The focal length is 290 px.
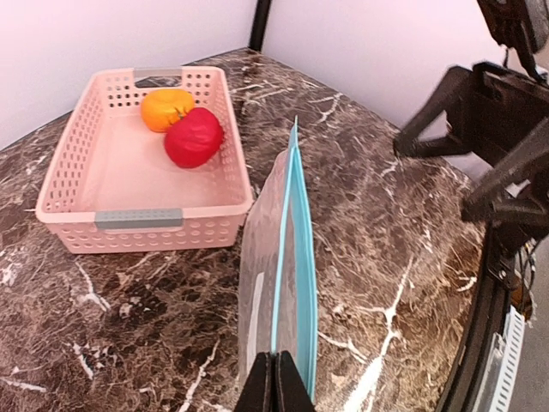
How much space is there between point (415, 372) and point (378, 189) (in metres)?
0.279

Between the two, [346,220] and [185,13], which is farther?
[185,13]

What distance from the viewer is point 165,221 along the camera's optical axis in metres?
0.243

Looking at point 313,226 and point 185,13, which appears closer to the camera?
point 313,226

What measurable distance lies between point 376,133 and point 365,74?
0.202 meters

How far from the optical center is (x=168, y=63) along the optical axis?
59.6cm

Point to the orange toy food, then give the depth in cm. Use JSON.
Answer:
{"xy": [165, 108], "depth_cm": 38.5}

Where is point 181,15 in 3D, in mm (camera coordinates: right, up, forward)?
(-188, 420, 531)

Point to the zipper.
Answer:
[300, 258]

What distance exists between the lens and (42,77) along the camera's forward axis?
1.226ft

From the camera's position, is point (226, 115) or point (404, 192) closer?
point (226, 115)

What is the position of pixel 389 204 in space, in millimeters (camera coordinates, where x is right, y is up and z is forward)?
(188, 4, 426)

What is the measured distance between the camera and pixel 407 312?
31.5 cm

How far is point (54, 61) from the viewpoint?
37.5 centimetres

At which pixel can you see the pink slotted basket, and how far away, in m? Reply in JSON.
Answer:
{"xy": [138, 219], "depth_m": 0.233}

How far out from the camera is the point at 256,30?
0.737m

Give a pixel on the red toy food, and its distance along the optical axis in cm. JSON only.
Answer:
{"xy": [195, 136], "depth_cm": 34.4}

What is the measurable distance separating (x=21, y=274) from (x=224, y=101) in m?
0.343

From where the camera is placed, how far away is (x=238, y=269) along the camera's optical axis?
315 millimetres

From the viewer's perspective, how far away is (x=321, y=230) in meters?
0.370

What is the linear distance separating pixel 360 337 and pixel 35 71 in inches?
24.53
